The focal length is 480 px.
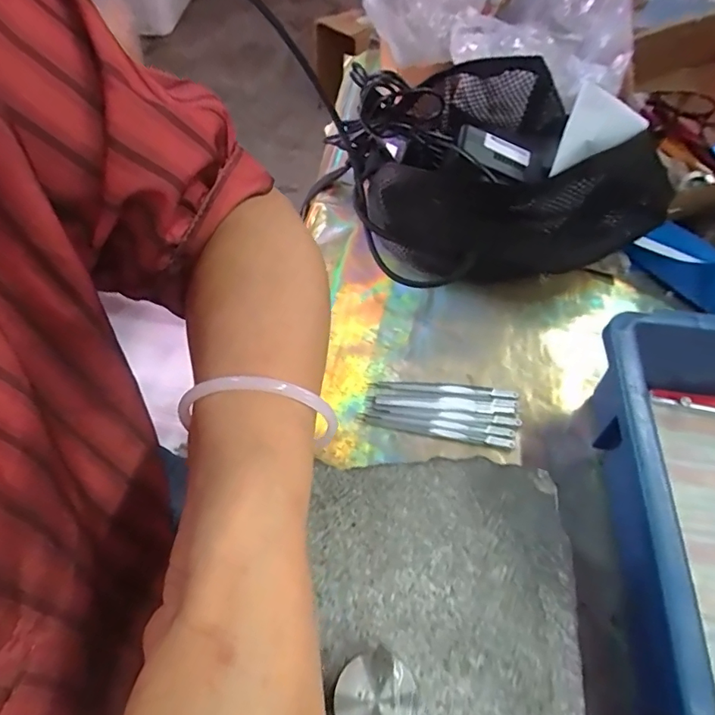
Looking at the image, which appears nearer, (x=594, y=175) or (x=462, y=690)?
(x=462, y=690)

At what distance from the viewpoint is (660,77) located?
0.46 m

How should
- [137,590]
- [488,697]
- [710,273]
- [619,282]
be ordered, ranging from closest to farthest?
[488,697] → [137,590] → [710,273] → [619,282]

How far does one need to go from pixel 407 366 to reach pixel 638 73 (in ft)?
1.22

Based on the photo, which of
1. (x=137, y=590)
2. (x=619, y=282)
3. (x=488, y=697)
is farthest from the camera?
(x=619, y=282)

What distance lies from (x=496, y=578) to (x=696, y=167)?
402 millimetres

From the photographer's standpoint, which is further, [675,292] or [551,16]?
[551,16]

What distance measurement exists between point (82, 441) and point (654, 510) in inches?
11.71

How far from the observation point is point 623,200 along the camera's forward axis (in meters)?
0.38

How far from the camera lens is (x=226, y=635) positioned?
11.9 centimetres

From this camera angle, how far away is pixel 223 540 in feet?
0.44

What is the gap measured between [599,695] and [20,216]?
1.178ft

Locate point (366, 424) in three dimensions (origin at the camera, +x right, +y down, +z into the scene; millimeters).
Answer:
(7, 48, 342)

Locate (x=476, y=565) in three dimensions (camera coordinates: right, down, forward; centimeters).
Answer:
(5.8, 10.1, 23.5)

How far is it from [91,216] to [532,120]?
1.256ft

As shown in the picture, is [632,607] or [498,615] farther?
[632,607]

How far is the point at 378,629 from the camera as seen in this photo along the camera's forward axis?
8.66 inches

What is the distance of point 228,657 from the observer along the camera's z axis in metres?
0.12

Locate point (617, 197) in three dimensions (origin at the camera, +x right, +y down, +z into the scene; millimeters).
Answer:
(202, -124, 374)

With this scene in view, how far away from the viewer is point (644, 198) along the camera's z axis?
37.8 centimetres

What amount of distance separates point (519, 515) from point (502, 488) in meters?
0.02

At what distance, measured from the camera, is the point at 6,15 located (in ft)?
0.56

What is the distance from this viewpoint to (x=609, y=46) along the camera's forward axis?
392 mm
